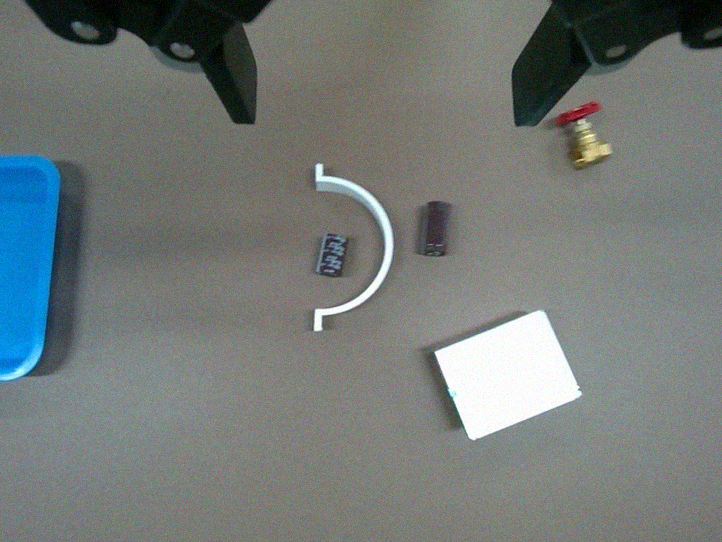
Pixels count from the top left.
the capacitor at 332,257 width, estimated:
3 cm
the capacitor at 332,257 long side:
5 cm
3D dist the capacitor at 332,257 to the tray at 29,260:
37 cm
